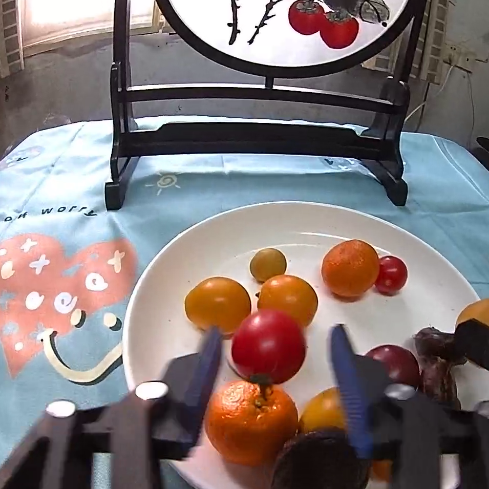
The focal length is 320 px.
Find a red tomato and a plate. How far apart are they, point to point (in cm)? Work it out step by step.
Red tomato: pixel (392, 278), depth ≈ 23.5 cm
Plate: pixel (221, 246), depth ≈ 24.7 cm
Difference in the image plane ≈ 13.7 cm
Depth difference = 24.7 - 23.5 = 1.2 cm
Straight-line distance = √(difference in the image plane² + depth difference²) = √(13.7² + 1.2²) = 13.8 cm
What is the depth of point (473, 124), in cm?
104.5
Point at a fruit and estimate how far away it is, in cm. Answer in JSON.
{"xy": [250, 422], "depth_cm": 12.6}
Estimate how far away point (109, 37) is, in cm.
68.4
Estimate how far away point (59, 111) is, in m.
0.782
